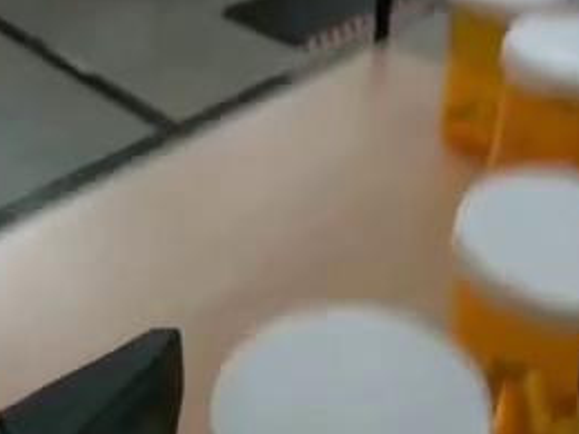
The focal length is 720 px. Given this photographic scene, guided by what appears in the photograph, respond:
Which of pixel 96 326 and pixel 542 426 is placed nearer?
pixel 542 426

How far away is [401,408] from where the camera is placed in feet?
0.37

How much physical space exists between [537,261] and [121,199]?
0.544 feet

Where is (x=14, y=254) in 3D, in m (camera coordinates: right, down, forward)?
(-0.089, 0.013, 0.240)

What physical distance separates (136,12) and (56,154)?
87.1 cm

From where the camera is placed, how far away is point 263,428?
11.1 cm

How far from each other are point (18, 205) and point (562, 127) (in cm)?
170.5

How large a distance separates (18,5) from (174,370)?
2822mm

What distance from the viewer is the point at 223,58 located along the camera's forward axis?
2.31m

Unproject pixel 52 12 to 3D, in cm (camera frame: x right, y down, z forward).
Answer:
(-83.2, -72.0, 261.2)

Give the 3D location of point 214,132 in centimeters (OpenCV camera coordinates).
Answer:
(-3.0, -3.4, 29.6)

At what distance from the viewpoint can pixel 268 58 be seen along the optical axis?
2305mm

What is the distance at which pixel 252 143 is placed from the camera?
29.0 centimetres

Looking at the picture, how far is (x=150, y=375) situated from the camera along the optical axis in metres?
0.09

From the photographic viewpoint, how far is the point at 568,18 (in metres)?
0.23

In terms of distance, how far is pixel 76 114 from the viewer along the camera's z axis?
2.08 m

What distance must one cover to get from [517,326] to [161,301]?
12.0cm

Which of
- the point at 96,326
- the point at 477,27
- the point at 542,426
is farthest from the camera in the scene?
the point at 477,27

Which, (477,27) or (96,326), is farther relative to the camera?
(477,27)

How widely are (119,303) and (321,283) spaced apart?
0.205 ft

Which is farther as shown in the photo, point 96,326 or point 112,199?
point 112,199

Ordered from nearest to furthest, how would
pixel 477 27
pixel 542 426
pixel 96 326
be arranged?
pixel 542 426
pixel 96 326
pixel 477 27

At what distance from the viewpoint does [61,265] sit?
0.775 ft
